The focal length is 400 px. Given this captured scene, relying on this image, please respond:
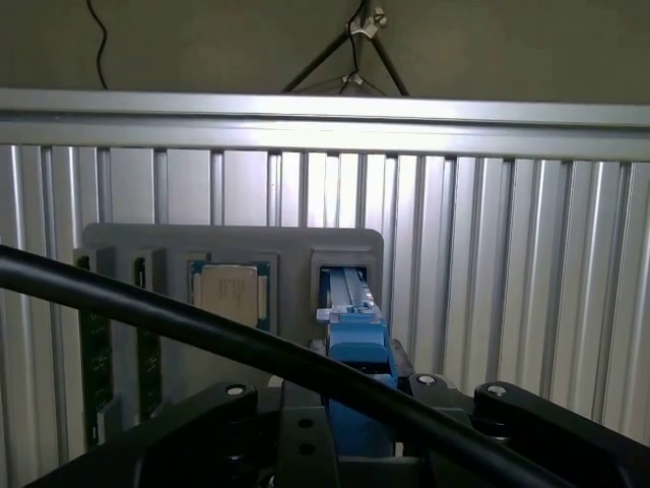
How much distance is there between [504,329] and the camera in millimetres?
286

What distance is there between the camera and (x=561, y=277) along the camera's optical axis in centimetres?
28.2

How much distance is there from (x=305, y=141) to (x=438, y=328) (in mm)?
161

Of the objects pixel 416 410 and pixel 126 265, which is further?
pixel 126 265

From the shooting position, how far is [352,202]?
27.6 cm

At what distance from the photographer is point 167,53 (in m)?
1.07

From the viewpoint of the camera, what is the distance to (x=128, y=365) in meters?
0.28

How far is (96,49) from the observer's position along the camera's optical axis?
1.07 m

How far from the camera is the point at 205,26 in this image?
1.07m

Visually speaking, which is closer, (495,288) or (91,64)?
(495,288)

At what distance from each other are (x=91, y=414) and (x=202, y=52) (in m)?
1.05

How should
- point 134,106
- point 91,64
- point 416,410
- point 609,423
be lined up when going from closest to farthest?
point 416,410 < point 134,106 < point 609,423 < point 91,64

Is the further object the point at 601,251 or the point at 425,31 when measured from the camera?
the point at 425,31

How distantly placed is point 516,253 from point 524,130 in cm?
8.5

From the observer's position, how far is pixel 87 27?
1.07 metres

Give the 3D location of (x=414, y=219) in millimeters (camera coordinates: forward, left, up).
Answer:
(278, -63, 20)

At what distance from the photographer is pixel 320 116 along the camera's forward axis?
270 millimetres

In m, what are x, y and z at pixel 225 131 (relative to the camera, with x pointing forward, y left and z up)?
(0.272, 0.067, 0.079)

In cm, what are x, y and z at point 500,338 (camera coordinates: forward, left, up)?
(28.6, -12.6, -6.5)

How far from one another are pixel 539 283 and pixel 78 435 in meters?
0.36

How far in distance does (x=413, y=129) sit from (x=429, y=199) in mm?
49

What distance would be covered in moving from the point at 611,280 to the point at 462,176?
13.2 centimetres

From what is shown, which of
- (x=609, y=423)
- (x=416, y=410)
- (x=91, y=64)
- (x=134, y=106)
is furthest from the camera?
(x=91, y=64)
